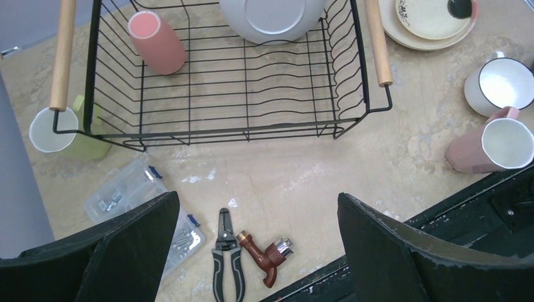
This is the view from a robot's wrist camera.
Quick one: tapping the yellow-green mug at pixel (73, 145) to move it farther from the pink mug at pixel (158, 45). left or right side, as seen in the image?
right
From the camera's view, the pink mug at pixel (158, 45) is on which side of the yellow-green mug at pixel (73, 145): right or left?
right
